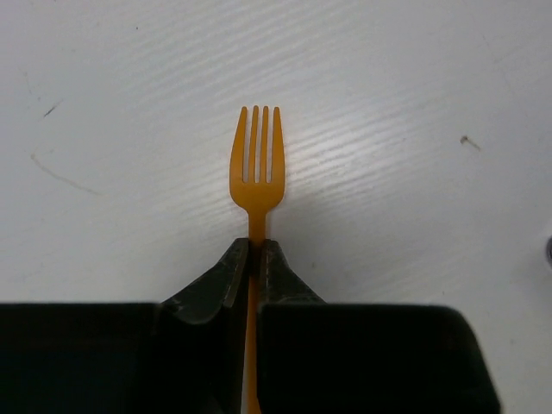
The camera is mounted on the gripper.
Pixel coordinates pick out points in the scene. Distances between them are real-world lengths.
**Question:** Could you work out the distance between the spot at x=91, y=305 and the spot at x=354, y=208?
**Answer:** The spot at x=91, y=305 and the spot at x=354, y=208 are 5.1 inches apart.

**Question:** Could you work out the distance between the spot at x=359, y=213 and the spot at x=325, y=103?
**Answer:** The spot at x=359, y=213 and the spot at x=325, y=103 are 2.0 inches apart.

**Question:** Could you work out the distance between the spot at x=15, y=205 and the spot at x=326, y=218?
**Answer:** The spot at x=15, y=205 and the spot at x=326, y=218 are 5.8 inches apart.

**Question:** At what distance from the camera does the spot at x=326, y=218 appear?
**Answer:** The spot at x=326, y=218 sits 6.0 inches from the camera.

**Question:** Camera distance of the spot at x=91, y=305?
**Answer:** The spot at x=91, y=305 is at a depth of 1.4 inches.

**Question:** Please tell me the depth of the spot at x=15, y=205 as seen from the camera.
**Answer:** The camera sees the spot at x=15, y=205 at a depth of 6.3 inches.

